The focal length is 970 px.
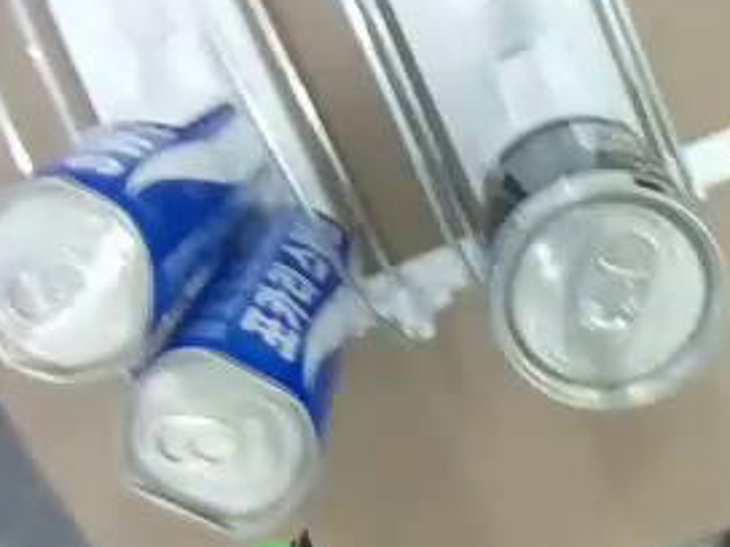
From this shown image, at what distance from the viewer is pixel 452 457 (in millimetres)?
395

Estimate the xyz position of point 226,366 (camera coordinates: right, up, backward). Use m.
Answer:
(-0.034, -0.022, -0.234)

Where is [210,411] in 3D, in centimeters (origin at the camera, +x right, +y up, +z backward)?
(-3.9, -3.4, -23.8)

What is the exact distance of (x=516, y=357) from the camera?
0.724 feet

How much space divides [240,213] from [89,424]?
0.152 meters

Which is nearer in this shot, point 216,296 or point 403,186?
point 216,296

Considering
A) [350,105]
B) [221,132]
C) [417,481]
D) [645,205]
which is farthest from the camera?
[417,481]

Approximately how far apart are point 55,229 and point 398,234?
0.523 ft

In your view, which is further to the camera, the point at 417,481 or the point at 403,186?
the point at 417,481

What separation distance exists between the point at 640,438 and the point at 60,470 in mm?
253

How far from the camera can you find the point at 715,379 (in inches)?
14.62

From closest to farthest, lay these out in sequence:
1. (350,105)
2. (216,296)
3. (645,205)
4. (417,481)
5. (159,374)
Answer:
(645,205)
(159,374)
(216,296)
(350,105)
(417,481)

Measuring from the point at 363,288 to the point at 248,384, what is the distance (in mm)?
134

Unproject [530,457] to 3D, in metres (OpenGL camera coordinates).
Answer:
(0.066, -0.076, -0.391)

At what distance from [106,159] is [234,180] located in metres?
0.071

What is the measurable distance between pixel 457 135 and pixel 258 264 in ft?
0.313

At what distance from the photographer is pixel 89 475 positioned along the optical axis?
0.418 meters

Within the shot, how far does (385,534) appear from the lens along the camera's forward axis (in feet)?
1.350

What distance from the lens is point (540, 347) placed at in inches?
8.60

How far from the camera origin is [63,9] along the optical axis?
1.120 feet

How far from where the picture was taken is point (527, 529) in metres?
0.404

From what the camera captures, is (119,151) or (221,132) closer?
(119,151)

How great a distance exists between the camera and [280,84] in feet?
1.127
